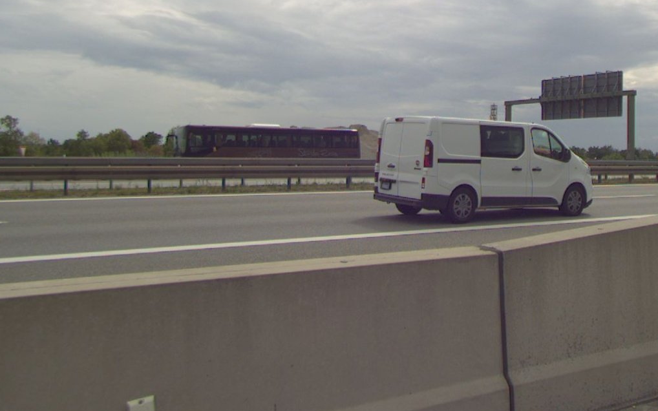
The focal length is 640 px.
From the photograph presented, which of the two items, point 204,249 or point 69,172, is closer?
point 204,249

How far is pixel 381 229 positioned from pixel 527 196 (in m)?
3.93

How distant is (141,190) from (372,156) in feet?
26.8

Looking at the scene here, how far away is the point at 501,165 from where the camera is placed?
12.2 m

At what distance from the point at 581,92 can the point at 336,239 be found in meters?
56.7

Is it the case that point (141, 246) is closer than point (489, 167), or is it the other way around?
point (141, 246)

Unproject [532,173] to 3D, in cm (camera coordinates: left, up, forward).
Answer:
(-414, 61, 1256)

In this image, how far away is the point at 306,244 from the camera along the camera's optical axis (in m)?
8.93

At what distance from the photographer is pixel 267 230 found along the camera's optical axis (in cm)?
1006

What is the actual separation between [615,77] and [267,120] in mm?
34049

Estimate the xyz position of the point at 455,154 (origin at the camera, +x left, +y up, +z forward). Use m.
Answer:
(-2.35, 0.90, 11.57)

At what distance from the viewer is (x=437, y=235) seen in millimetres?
9888

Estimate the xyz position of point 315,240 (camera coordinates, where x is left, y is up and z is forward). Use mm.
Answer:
(176, -476, 9224)

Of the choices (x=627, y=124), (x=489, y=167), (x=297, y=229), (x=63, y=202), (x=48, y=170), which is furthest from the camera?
(x=627, y=124)

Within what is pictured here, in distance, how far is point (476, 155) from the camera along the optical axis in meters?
11.8

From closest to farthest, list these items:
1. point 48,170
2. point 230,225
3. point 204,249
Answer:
1. point 204,249
2. point 230,225
3. point 48,170

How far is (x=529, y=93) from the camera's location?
6515 cm

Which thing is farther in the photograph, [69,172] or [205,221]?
[69,172]

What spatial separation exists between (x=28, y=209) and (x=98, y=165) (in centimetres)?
415

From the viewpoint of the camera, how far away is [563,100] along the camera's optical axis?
61.7 metres

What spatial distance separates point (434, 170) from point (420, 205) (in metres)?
0.66

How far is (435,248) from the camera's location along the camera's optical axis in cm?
864

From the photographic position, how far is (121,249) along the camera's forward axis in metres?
8.49
